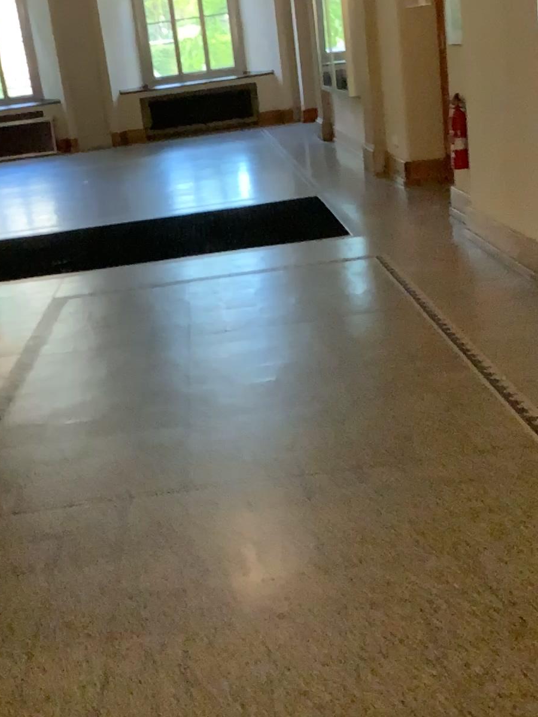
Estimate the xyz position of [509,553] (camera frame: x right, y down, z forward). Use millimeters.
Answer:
(653, 529, 2679)

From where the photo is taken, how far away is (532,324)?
443cm

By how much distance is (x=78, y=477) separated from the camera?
3.45 metres

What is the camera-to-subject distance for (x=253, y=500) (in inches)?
124

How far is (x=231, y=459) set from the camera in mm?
3469

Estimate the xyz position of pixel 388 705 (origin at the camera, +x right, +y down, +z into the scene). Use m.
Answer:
(0.26, 0.76, 2.16)

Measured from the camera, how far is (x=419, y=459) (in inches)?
130

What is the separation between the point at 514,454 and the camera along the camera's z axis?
3.24 m

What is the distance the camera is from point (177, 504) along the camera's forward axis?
3.18 m

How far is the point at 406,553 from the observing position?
274 cm

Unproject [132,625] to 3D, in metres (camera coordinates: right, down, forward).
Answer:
(-0.36, 0.70, 2.55)

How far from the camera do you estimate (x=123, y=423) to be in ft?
12.8
